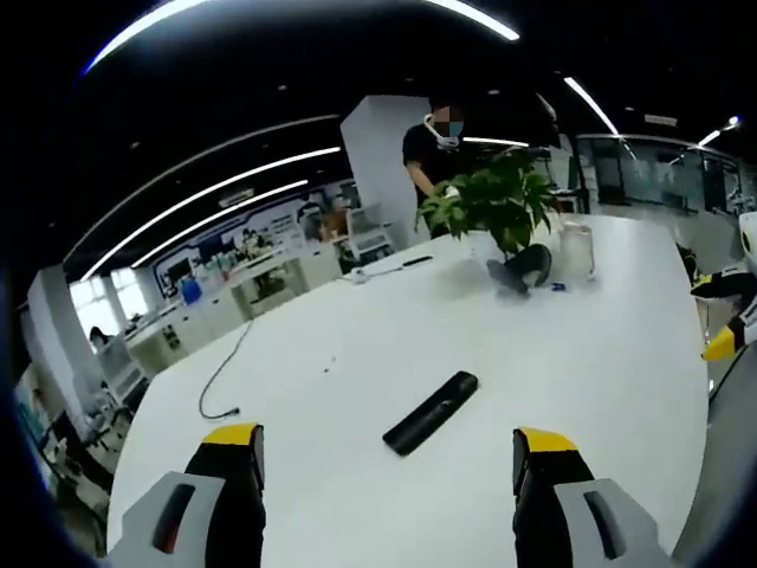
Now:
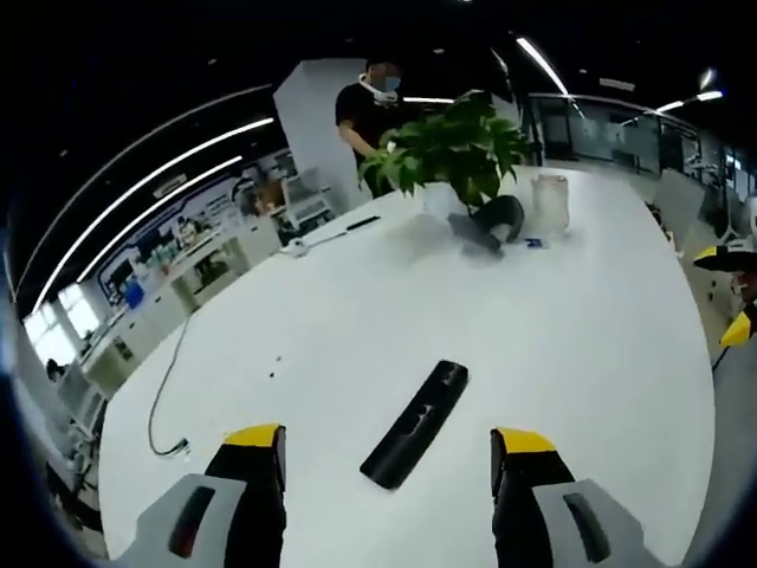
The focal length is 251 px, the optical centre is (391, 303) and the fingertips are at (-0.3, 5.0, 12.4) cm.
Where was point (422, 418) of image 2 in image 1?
[438, 408]
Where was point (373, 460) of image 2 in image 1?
[394, 432]
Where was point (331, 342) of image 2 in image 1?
[378, 353]
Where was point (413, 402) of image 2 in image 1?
[433, 397]
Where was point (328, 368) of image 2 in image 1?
[372, 370]
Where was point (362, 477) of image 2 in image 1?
[383, 444]
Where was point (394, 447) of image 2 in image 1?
[413, 425]
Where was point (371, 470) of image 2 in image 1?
[392, 439]
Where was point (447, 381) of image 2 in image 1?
[462, 386]
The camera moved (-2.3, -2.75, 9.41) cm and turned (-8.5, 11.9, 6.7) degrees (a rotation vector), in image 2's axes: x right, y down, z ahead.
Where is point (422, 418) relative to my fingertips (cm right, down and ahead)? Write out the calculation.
Same point in image 1: (438, 408)
Lens distortion: small
With the camera's turn undone = (438, 408) rotated by (8.5, -11.9, -6.7) degrees = (393, 362)
Shift in y = 362 - 418 = -56 px
Pixels from centre = 362 - 303 = 59 px
Depth = (focal length * move down - pixels from centre * move ahead) / shift = (251 * (-2.75) - 59 * 9.41) / (-56) = (-690.25 - 555.19) / (-56) = -1245.44 / (-56) = 22.2 cm
Right of the camera: about 3.0 cm
Down from the camera: about 11.0 cm
Offset = (right, down, depth) - fingertips = (3.0, 11.0, 22.2) - (-0.3, 5.0, 12.4) = (3.3, 6.0, 9.8) cm
Between the fingers? no
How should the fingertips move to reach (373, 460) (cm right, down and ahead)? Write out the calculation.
Same point in image 1: (394, 432)
Lens distortion: too large to triangulate
Depth: about 19.8 cm
Right of the camera: about -1.7 cm
Down from the camera: about 14.4 cm
Offset = (right, down, depth) - fingertips = (-1.7, 14.4, 19.8) - (-0.3, 5.0, 12.4) = (-1.4, 9.4, 7.4) cm
Between the fingers? no
